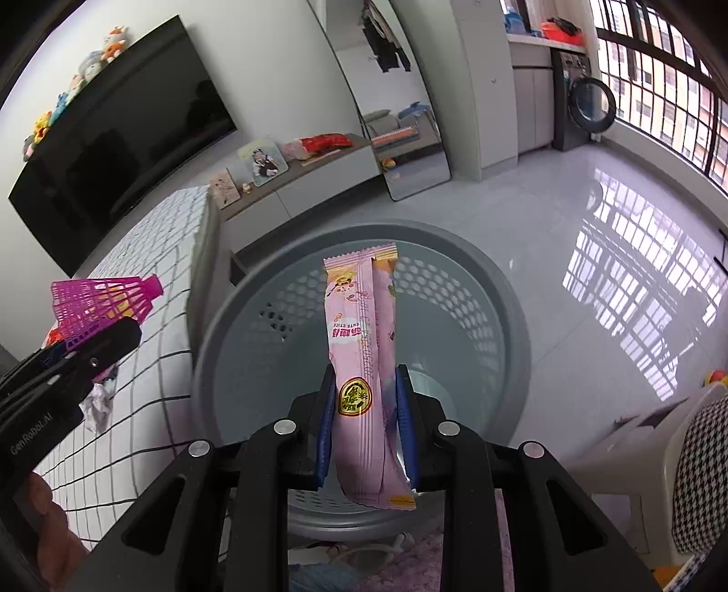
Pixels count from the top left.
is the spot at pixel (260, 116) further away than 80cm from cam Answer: yes
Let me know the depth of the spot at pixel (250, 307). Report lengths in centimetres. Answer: approximately 26.4cm
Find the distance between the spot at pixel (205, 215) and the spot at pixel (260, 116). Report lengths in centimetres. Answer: approximately 115.6cm
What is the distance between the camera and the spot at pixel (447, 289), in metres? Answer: approximately 0.252m
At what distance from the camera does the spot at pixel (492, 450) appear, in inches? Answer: approximately 2.7in
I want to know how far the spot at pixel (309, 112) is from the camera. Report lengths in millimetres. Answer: approximately 1181mm
